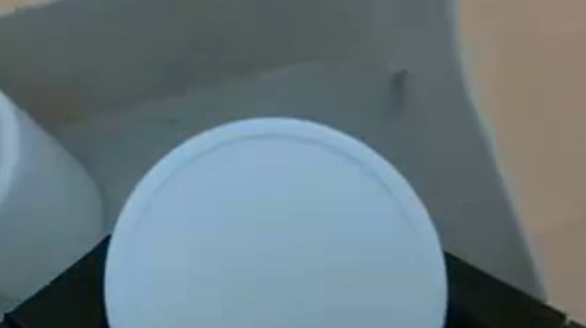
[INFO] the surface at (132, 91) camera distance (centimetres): 18.1
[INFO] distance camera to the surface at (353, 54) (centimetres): 17.8
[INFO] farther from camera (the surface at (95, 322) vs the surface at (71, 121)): surface at (71, 121)
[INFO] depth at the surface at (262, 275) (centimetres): 7.5
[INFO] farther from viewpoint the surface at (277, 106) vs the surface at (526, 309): surface at (277, 106)
